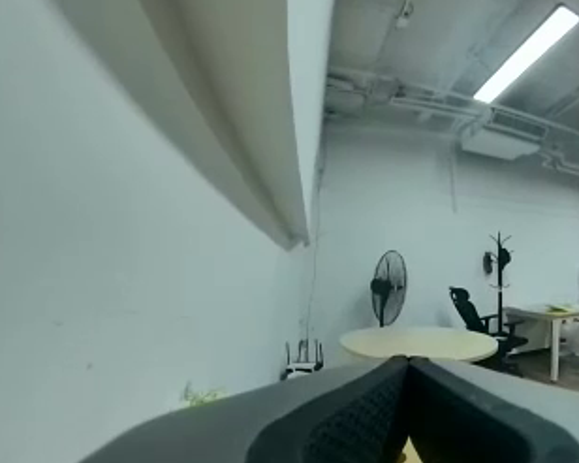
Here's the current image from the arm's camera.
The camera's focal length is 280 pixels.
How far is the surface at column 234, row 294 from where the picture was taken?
3 feet

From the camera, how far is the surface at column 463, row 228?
10 feet

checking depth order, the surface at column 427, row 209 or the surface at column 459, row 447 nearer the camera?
the surface at column 459, row 447

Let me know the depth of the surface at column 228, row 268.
3 feet

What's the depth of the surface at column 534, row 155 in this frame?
10 feet

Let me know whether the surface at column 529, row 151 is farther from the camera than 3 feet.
yes

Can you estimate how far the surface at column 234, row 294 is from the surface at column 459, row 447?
3 feet

